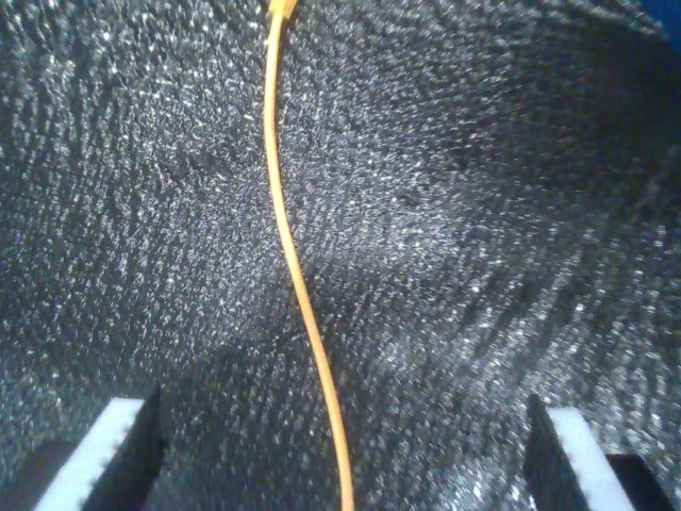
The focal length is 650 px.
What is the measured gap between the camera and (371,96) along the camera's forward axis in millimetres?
364

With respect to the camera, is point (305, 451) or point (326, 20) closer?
point (305, 451)

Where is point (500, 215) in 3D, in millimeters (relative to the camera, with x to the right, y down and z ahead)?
(82, -20, 349)

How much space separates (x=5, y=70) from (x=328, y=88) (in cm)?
18.4

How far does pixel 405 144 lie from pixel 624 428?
184mm

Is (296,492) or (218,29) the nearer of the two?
(296,492)

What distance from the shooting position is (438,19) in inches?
14.48

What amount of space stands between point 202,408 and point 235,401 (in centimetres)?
1.8

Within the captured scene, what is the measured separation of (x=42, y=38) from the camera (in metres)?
0.372

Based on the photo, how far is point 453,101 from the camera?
361mm

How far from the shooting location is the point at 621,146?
35.3cm

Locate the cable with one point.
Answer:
[303,297]

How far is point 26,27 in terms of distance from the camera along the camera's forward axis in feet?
1.225

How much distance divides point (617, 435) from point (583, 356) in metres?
0.041

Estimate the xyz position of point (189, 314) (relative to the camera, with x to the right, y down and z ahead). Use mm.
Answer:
(-85, 33, 349)

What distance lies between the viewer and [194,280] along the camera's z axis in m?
0.352

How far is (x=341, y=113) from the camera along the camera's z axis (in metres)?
0.363
